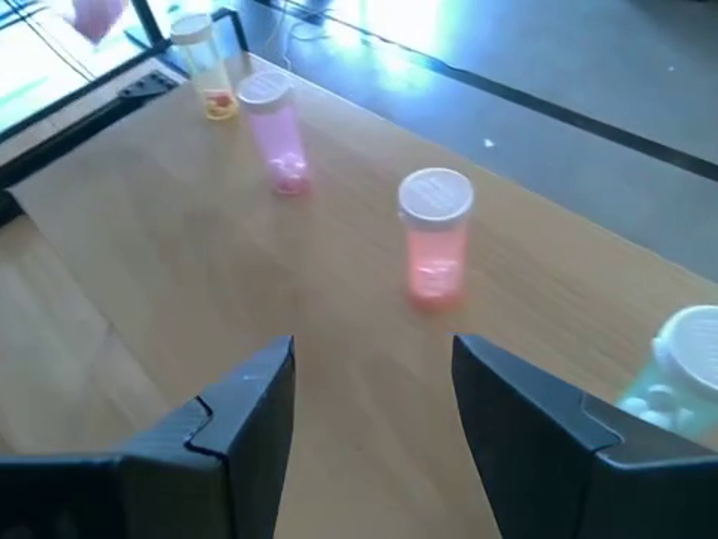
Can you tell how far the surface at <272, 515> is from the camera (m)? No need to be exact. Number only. 0.08
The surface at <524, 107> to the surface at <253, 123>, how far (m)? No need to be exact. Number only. 1.78
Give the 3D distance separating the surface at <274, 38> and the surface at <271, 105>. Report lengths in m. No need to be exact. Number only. 2.40
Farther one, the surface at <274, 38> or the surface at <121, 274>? surface at <274, 38>
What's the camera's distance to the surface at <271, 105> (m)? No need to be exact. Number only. 0.23
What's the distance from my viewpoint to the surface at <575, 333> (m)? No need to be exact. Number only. 0.20
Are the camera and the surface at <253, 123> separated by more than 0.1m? Yes
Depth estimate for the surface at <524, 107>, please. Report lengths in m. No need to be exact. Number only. 1.80
